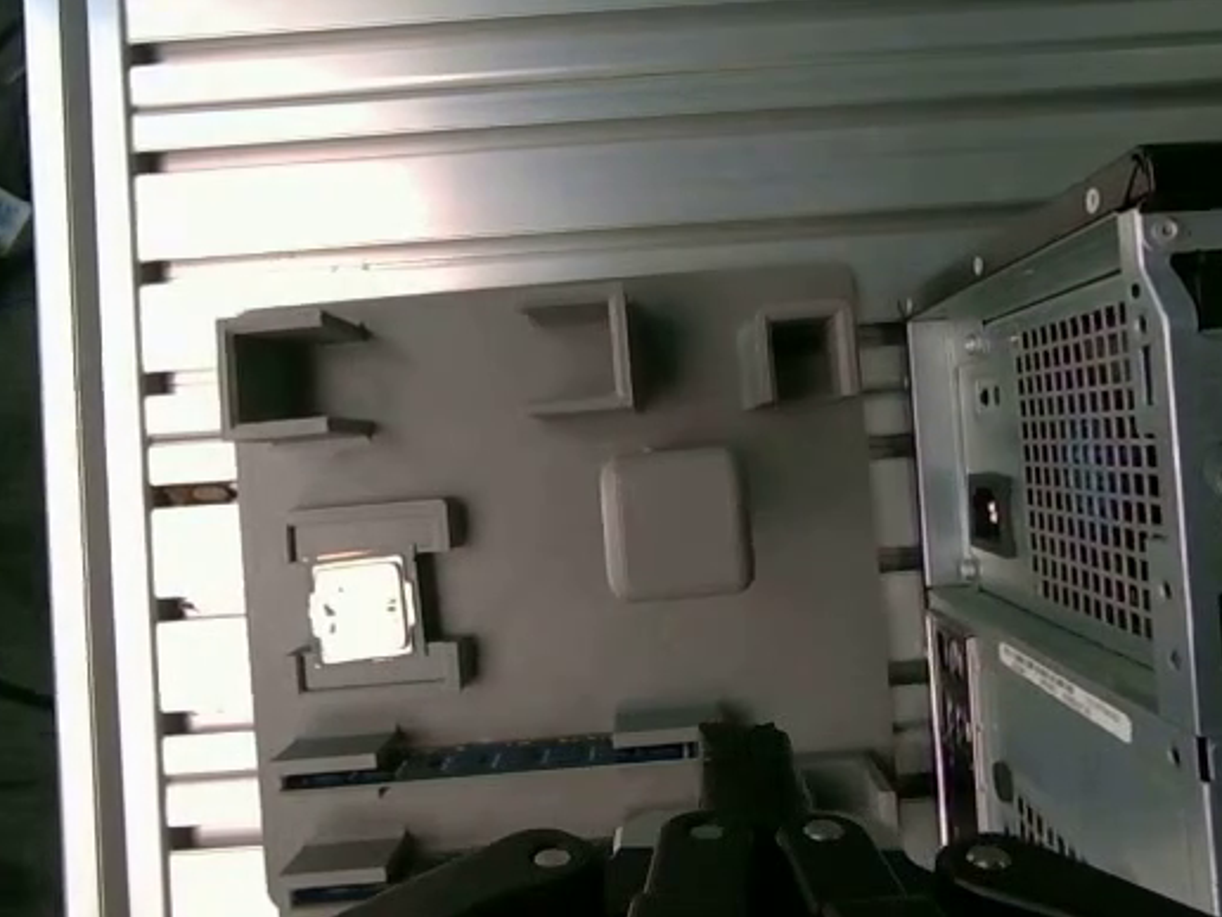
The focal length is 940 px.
The photo places the grey tray at a depth of 12.7 inches.
To fit around the cpu, the fingers should spread 1.4 inches.
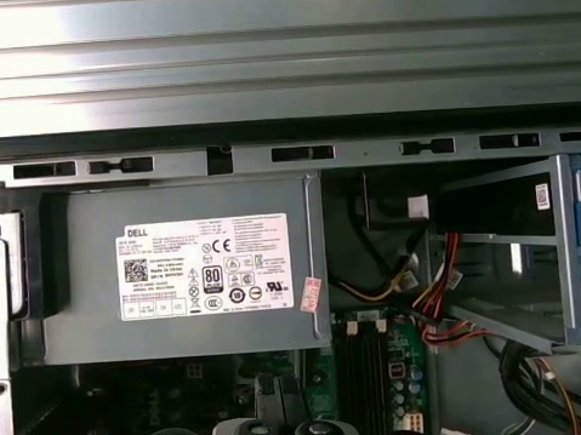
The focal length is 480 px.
The photo places the power supply box at a depth of 8.5 inches.
To fit around the power supply box, the fingers should spread 3.0 inches.
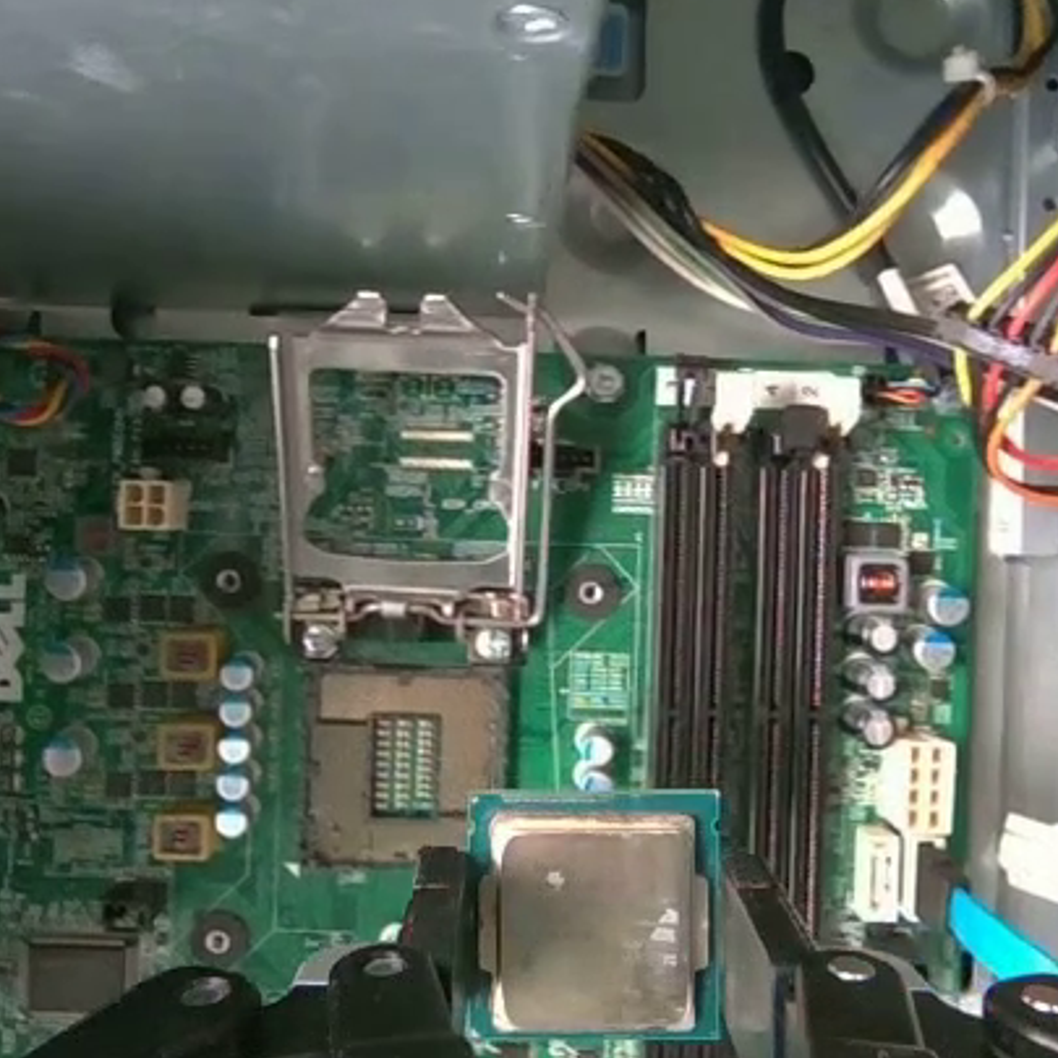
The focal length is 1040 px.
The photo places the green motherboard at a depth of 8.5 inches.
To fit around the open socket, the fingers should spread 1.6 inches.
